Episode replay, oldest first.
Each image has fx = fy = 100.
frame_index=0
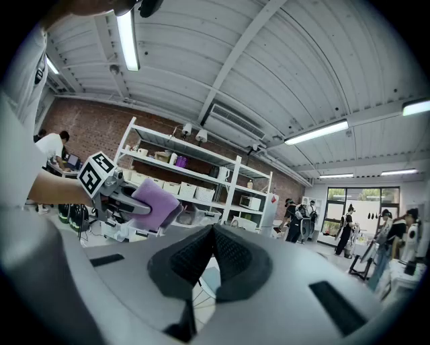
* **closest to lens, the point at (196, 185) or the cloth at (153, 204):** cloth at (153, 204)
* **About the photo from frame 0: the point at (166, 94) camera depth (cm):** 173
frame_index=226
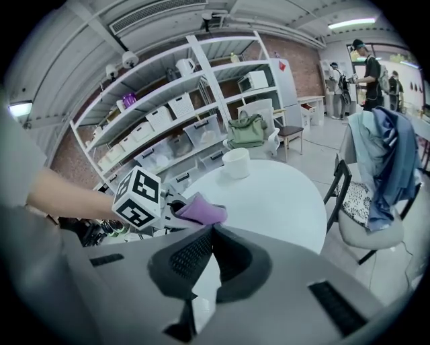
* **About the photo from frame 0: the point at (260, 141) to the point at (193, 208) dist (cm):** 236
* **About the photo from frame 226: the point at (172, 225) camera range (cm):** 18
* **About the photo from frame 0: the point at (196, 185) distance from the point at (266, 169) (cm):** 233
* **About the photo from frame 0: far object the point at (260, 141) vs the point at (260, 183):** point at (260, 183)
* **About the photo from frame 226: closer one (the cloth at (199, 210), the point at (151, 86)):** cloth at (199, 210)
